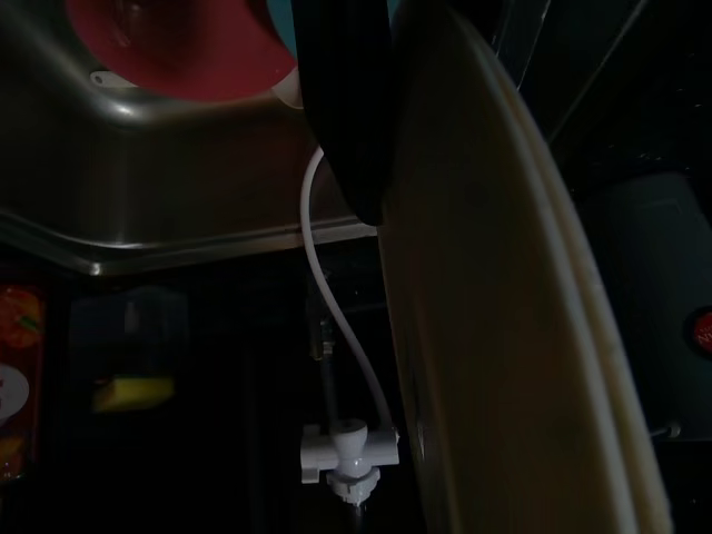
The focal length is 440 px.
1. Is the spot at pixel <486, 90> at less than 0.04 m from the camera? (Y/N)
N
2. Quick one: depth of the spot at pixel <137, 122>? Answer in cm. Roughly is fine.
45 cm, roughly.
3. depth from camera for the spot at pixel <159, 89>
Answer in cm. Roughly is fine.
Approximately 43 cm.
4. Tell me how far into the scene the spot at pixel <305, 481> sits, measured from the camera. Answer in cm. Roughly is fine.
It's about 33 cm away.
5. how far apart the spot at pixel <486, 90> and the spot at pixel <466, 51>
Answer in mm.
roughly 8 mm
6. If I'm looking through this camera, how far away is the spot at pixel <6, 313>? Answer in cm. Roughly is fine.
41 cm or so.
